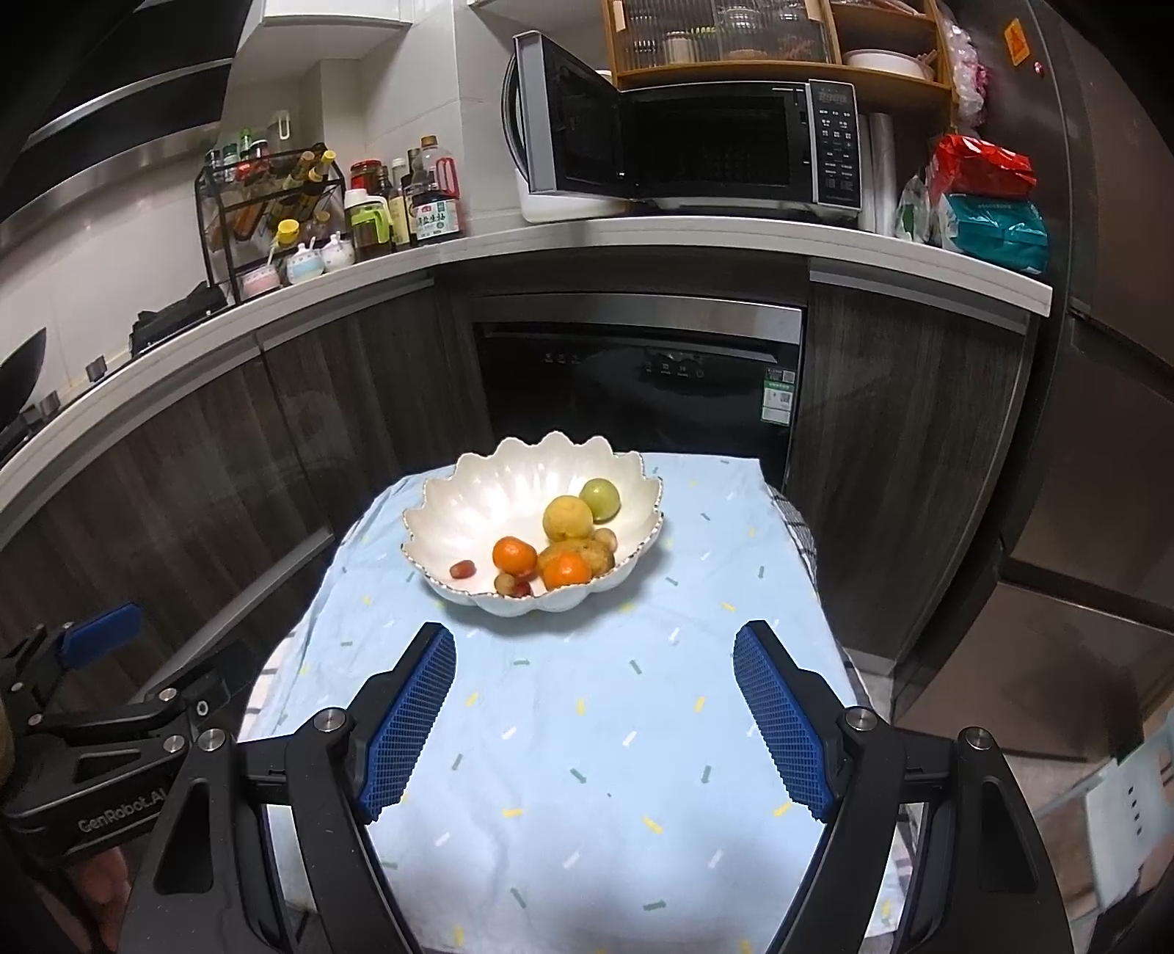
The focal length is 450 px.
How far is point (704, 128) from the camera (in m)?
0.579
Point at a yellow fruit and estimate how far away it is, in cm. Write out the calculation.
Position in the image: (569, 518)
Edges: (542, 521), (592, 513)
Span in the image = sqrt((592 - 542)^2 + (521 - 513)^2) = 51 px
True span ≈ 5.2 cm
Distance = focal length * true span / span in the image = 450 * 5.2 / 51 = 45.9 cm
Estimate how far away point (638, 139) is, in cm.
64.1
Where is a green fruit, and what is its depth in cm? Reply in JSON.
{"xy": [601, 494], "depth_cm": 51.0}
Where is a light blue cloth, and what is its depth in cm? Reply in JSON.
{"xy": [596, 796], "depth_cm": 27.6}
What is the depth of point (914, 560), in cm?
59.6
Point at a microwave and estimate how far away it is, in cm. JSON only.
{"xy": [768, 147], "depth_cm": 54.9}
